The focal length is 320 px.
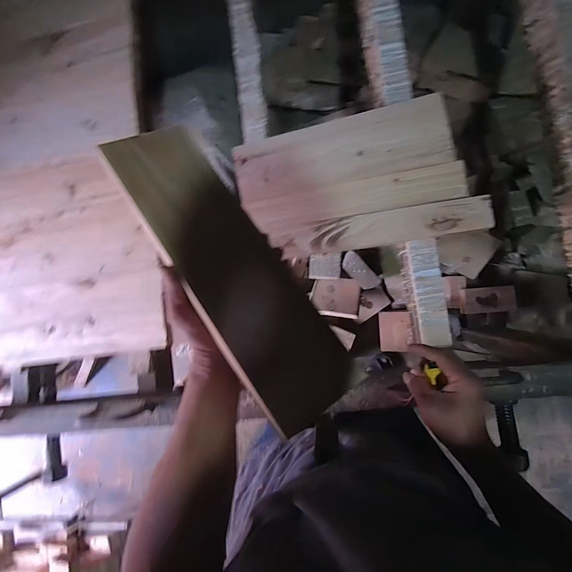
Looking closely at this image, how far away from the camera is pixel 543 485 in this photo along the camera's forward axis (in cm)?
117.2

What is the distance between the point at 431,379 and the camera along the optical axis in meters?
0.422

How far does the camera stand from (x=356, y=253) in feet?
3.838

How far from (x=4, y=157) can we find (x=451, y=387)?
1.012 metres

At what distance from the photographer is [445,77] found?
1.039 m

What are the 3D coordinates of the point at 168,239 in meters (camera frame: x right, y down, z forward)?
(-0.145, -0.057, 0.393)

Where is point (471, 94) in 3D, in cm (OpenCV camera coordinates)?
(58.8, -60.7, 101.2)

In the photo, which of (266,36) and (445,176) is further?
(266,36)

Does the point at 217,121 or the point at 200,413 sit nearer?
the point at 200,413

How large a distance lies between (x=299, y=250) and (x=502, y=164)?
0.962 m

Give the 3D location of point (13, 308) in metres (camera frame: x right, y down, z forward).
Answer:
(-0.611, 0.050, 0.715)

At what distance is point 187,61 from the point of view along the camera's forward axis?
1223 mm

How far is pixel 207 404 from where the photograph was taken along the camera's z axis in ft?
1.200

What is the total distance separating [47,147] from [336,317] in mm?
970

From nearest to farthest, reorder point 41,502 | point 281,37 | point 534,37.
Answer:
point 534,37
point 281,37
point 41,502

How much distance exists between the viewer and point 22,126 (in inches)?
29.16

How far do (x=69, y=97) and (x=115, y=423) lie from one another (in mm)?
716

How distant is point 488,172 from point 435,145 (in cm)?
75.9

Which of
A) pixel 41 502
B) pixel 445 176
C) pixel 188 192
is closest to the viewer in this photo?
pixel 188 192

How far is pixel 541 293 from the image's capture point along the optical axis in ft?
3.686

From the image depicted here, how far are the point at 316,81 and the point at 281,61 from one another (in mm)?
141

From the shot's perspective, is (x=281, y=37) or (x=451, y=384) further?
(x=281, y=37)

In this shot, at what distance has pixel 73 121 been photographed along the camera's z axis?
28.62 inches
